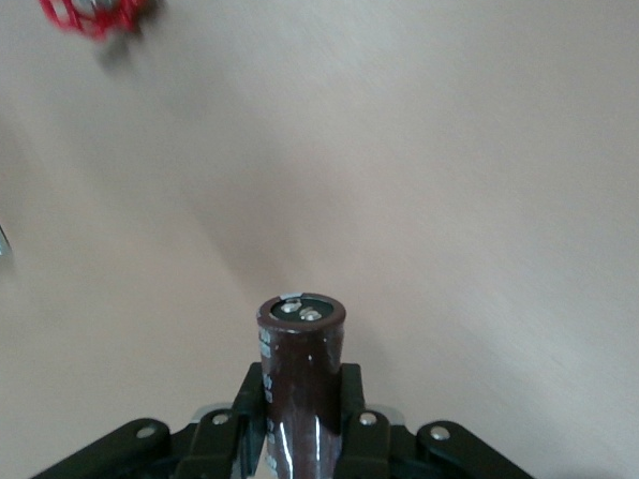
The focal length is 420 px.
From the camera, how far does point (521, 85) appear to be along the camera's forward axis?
0.208 metres

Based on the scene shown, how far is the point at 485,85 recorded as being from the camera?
0.692 ft

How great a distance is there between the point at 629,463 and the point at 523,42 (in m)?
0.243

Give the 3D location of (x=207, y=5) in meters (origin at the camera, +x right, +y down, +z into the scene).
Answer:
(-0.060, -0.124, 0.223)

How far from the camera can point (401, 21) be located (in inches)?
8.32

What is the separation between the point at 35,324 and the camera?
0.270m

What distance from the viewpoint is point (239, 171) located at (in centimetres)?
23.5

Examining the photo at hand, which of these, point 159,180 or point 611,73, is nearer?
point 611,73

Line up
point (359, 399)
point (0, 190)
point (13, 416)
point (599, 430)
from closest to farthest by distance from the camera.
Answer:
point (359, 399), point (599, 430), point (0, 190), point (13, 416)

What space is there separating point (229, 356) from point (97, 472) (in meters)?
0.162

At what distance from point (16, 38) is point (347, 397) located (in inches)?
10.52

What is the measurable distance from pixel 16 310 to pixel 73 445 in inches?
3.89

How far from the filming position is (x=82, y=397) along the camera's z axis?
27.4 centimetres

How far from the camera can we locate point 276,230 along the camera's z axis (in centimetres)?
23.8

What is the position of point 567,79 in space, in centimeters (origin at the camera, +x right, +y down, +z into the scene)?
(12.5, -8.0, 20.5)

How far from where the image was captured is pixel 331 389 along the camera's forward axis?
13.8 centimetres

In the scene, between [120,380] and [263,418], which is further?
[120,380]

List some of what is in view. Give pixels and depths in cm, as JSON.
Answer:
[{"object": "electrolytic capacitor", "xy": [300, 395], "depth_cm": 13.4}]
